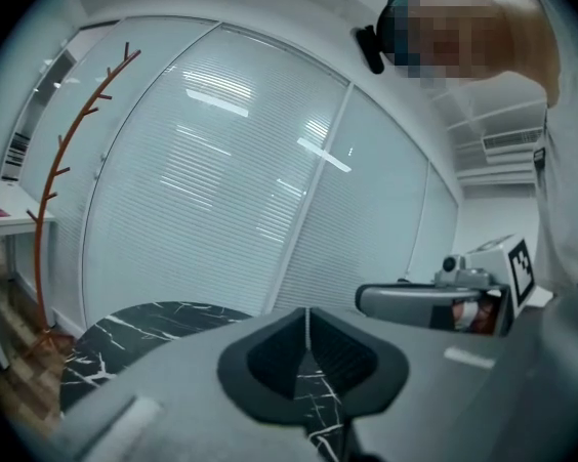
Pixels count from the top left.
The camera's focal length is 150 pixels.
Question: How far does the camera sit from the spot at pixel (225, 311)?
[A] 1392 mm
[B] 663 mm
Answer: [B] 663 mm

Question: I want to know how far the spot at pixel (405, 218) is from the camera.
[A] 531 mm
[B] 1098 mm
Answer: [B] 1098 mm

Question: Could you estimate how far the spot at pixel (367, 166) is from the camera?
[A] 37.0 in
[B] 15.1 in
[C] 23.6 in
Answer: [A] 37.0 in

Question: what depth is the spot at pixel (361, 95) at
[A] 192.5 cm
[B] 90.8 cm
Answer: [B] 90.8 cm

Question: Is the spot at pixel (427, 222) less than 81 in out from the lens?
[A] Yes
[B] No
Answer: [A] Yes

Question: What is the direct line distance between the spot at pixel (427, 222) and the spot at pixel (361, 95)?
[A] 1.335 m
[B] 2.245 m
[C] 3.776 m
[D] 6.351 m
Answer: [A] 1.335 m

